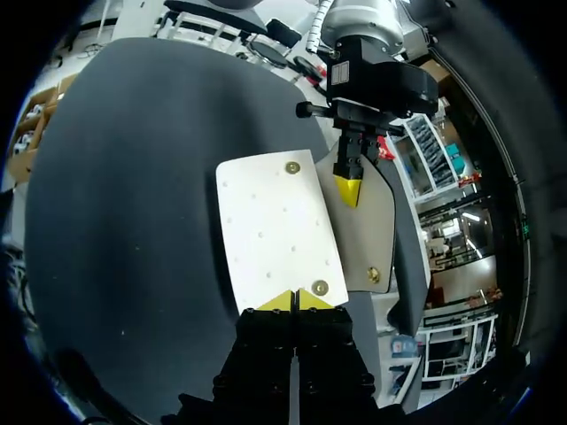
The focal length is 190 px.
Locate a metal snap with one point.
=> 319,287
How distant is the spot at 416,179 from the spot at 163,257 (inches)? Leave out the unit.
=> 127.4
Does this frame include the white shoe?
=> no
